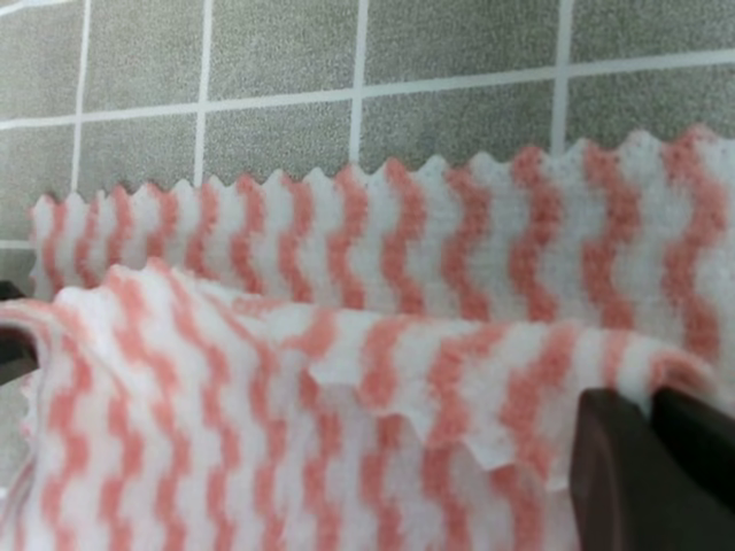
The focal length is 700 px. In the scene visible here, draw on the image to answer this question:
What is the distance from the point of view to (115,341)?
17.5 centimetres

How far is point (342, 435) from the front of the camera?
0.148 metres

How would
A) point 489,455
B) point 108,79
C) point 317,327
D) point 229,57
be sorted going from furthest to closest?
point 108,79, point 229,57, point 317,327, point 489,455

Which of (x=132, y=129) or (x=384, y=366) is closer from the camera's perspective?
(x=384, y=366)

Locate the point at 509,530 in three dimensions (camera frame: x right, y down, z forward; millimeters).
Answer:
(29, 44, 132)

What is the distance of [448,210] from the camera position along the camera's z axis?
154mm

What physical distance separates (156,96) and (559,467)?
14.7 centimetres

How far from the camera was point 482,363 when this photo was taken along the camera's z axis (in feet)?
0.428

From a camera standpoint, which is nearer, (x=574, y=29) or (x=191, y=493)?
(x=574, y=29)

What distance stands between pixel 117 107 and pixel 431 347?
12.6 cm

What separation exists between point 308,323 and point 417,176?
1.63 inches

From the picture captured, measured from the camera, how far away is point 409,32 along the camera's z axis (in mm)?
161

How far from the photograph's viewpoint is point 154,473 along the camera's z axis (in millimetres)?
174

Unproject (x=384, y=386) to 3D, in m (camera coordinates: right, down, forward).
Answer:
(0.006, 0.018, 0.140)

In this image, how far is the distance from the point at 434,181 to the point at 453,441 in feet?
0.189

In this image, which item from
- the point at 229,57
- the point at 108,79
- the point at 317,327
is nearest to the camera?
the point at 317,327

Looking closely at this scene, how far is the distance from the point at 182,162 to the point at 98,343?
0.054 m

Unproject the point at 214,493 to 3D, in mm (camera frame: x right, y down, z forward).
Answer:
(-33, 46, 165)

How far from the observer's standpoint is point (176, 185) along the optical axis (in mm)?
192

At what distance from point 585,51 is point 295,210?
0.074m

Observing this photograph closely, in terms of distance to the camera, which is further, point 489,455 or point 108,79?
point 108,79

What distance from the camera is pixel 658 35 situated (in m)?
0.136

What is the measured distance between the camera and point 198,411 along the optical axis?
6.58 inches
